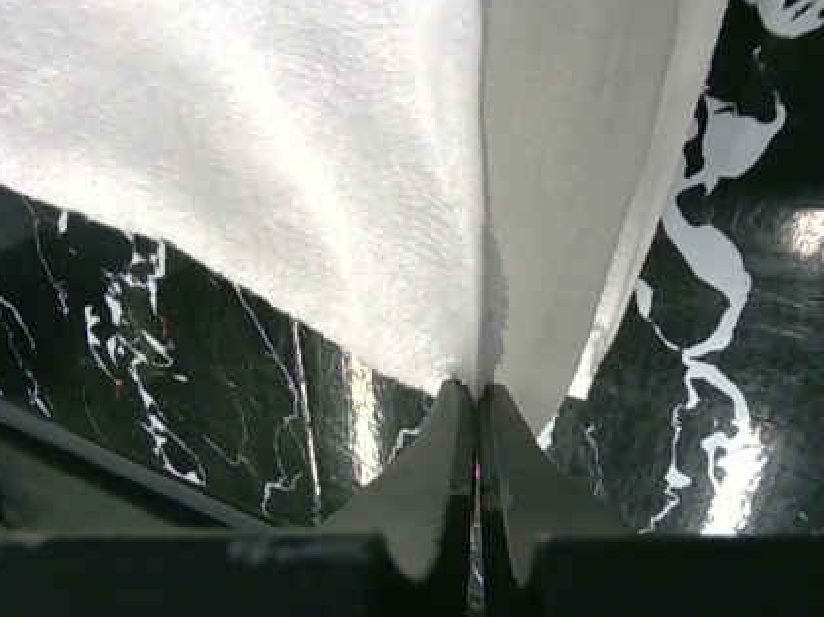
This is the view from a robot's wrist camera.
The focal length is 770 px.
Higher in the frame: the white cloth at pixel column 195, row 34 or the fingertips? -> In the frame, the white cloth at pixel column 195, row 34 appears higher than the fingertips.
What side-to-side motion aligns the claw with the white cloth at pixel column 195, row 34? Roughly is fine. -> About 7 centimeters left.
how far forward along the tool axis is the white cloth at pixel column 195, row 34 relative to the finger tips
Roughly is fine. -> Approximately 9 centimeters.
